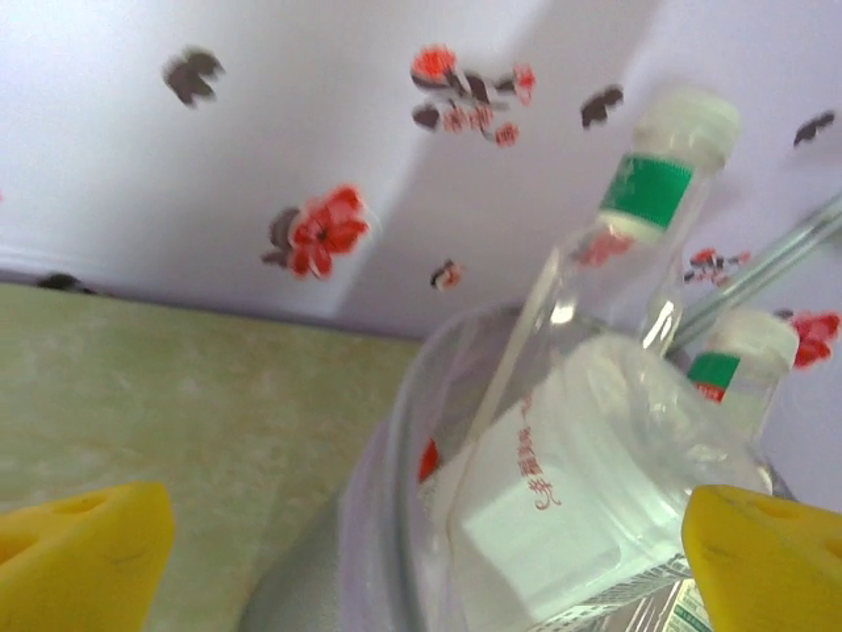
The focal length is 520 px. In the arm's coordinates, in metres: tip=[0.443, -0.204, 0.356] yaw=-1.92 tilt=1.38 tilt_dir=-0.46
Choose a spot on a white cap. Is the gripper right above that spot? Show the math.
White cap: pixel (753, 332)
Where the gripper would land: below the picture
Error right in the picture ≈ 0.191 m
Error up in the picture ≈ 0.143 m
Picture right, in the arm's axes = (cos(yaw), sin(yaw)) = (cos(-1.92), sin(-1.92)) = (-0.342, -0.940)
Picture up, in the arm's axes = (-sin(yaw), cos(yaw)) = (0.940, -0.342)
Move = error right · picture right + error up · picture up = 0.191 · (-0.342, -0.940) + 0.143 · (0.940, -0.342) = (0.069, -0.228) m
Goal = tip + move = (0.443, -0.204) + (0.069, -0.228) = (0.512, -0.432) m
Length of the move = √(0.069² + (-0.228)²) = 0.238 m
Lined up (within 0.02 m)? 0.238 ≥ 0.02, so no
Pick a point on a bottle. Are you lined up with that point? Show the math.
Bottle: pixel (746, 358)
Where the gripper would land: below the picture
Error right in the picture ≈ 0.190 m
Error up in the picture ≈ 0.132 m
Picture right, in the arm's axes = (cos(yaw), sin(yaw)) = (cos(-1.92), sin(-1.92)) = (-0.342, -0.940)
Picture up, in the arm's axes = (-sin(yaw), cos(yaw)) = (0.940, -0.342)
Move = error right · picture right + error up · picture up = 0.190 · (-0.342, -0.940) + 0.132 · (0.940, -0.342) = (0.059, -0.224) m
Goal = tip + move = (0.443, -0.204) + (0.059, -0.224) = (0.502, -0.428) m
Length of the move = √(0.059² + (-0.224)²) = 0.232 m
Lined up (within 0.02 m)? 0.232 ≥ 0.02, so no
